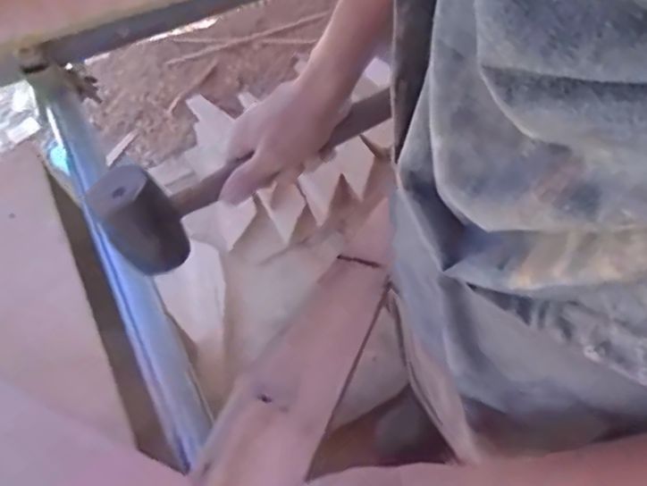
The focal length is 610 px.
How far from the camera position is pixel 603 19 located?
0.548 ft

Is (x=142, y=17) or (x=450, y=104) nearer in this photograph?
(x=450, y=104)

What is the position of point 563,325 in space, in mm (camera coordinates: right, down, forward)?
(109, 37, 278)

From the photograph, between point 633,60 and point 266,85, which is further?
point 266,85

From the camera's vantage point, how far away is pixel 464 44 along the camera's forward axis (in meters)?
0.223

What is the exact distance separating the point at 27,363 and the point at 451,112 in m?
0.587

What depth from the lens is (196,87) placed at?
171.8cm

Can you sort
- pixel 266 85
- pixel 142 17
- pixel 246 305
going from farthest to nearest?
1. pixel 266 85
2. pixel 246 305
3. pixel 142 17

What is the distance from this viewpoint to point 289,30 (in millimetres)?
1799

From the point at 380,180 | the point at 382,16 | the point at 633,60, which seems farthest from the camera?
the point at 380,180

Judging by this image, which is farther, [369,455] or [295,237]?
[295,237]

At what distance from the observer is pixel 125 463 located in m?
0.631

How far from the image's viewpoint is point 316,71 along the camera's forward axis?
1.591ft

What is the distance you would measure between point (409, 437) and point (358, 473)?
0.826 metres

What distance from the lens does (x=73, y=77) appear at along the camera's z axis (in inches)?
31.60

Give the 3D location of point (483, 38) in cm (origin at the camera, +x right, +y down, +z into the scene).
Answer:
(4.9, -6.3, 18.8)

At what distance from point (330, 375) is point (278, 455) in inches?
3.44

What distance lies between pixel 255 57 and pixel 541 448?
152.0 cm

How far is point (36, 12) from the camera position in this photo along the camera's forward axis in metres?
0.724

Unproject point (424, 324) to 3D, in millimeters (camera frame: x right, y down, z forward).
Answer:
(88, 71, 532)

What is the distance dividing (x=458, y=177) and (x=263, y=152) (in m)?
0.283

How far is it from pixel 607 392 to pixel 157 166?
4.737 ft

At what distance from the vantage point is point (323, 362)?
59.4 centimetres
